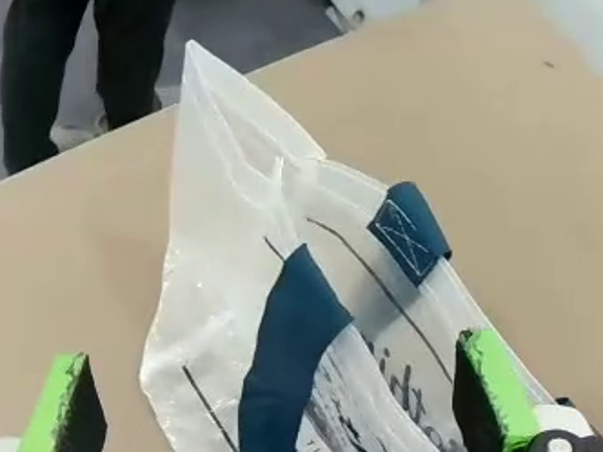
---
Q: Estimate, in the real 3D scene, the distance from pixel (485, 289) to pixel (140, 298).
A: roughly 299 millimetres
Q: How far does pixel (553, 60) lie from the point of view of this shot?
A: roughly 751 millimetres
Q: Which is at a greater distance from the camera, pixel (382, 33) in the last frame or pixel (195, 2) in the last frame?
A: pixel (195, 2) in the last frame
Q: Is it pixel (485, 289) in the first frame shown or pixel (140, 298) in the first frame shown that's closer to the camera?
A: pixel (140, 298) in the first frame shown
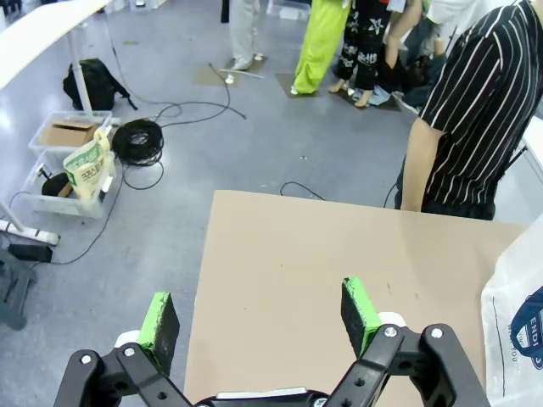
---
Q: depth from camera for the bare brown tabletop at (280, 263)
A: roughly 504 millimetres
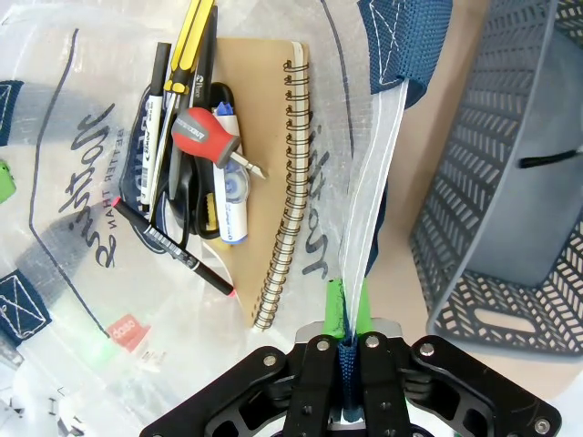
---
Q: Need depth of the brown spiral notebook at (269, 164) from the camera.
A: roughly 160 millimetres
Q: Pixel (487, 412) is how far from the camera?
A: roughly 66 millimetres
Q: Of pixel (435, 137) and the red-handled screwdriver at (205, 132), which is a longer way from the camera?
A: pixel (435, 137)
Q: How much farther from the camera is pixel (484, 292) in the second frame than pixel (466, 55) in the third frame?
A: 275 millimetres
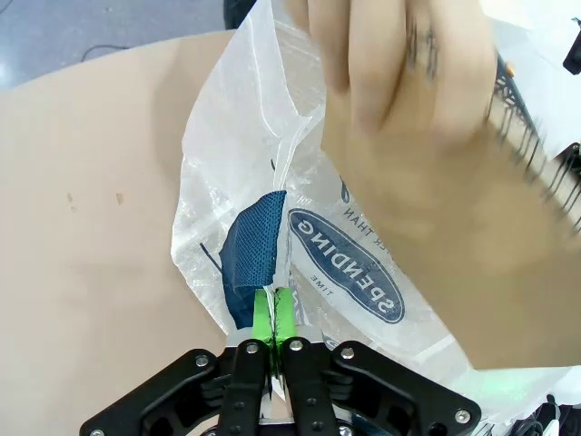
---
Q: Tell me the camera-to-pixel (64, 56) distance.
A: roughly 1124 millimetres
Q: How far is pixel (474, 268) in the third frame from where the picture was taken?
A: roughly 308 millimetres
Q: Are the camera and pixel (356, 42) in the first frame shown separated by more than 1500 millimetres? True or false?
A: false
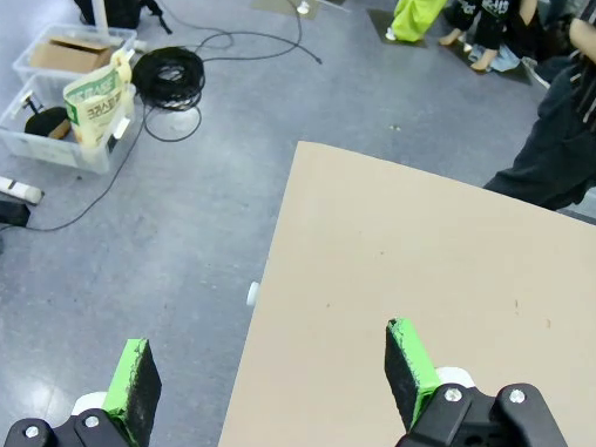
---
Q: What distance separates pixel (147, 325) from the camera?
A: roughly 1362 millimetres
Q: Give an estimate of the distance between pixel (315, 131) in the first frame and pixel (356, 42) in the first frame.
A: roughly 134 millimetres
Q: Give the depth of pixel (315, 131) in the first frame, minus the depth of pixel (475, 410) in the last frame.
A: 510 millimetres
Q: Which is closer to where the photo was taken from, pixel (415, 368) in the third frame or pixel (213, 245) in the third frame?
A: pixel (415, 368) in the third frame
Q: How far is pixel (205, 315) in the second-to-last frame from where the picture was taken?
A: roughly 330 millimetres
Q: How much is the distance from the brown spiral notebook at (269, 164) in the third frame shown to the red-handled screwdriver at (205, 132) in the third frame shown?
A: roughly 35 millimetres
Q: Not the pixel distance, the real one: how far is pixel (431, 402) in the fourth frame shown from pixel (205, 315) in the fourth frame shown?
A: roughly 287 millimetres
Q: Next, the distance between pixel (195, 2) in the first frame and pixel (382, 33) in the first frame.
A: roughly 1364 millimetres
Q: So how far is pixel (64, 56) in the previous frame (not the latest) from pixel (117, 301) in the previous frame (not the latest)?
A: roughly 1540 millimetres
